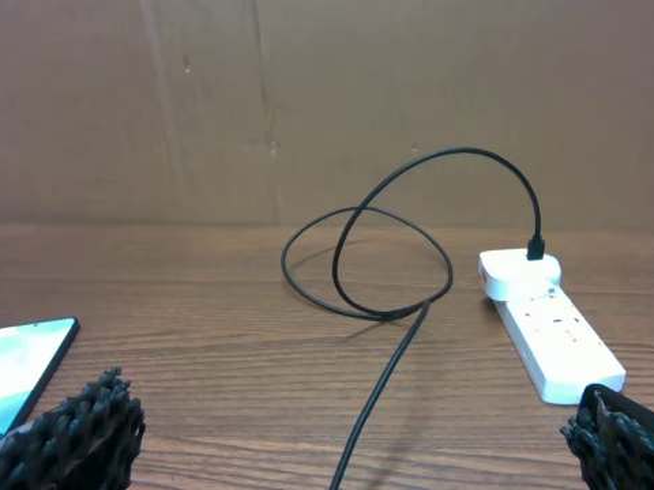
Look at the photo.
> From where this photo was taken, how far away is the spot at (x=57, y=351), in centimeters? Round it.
41 centimeters
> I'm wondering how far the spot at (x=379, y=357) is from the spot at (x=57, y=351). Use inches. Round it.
11 inches
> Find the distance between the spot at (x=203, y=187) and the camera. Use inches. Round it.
26 inches
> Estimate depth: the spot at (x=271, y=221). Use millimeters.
663 millimeters
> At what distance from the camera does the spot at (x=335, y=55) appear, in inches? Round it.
22 inches
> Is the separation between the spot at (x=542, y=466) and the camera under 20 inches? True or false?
true
